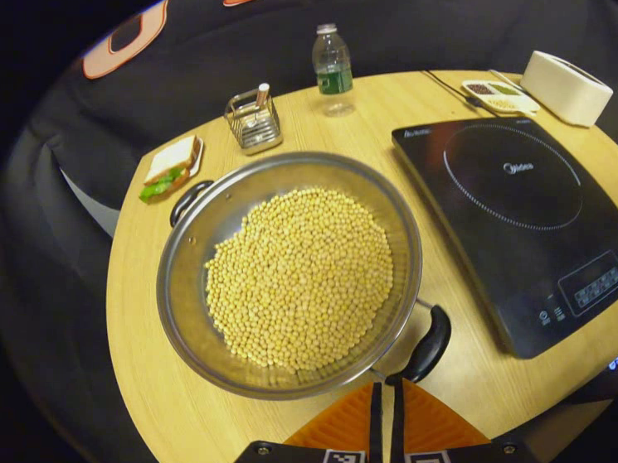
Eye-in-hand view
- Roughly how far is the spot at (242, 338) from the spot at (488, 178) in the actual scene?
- approx. 32.2 cm
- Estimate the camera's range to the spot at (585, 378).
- approx. 11.4 cm
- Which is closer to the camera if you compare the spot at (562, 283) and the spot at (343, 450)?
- the spot at (343, 450)
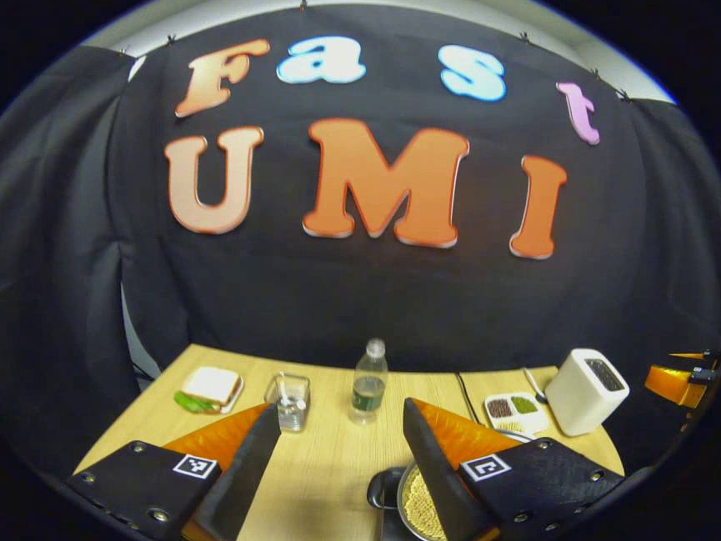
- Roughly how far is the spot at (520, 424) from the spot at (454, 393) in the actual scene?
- approx. 19.9 cm
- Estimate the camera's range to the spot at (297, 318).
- approx. 67.6 cm
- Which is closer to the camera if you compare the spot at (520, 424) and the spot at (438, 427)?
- the spot at (438, 427)
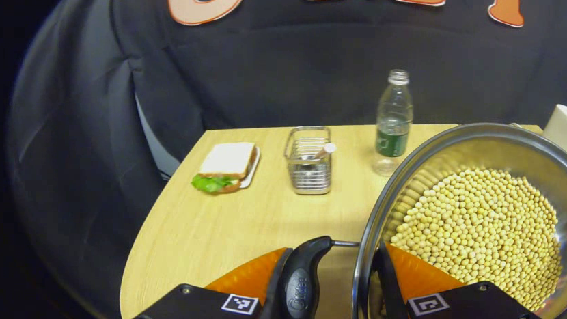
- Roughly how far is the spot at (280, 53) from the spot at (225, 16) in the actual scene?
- approx. 16.7 cm
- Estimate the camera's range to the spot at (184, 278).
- approx. 20.5 cm
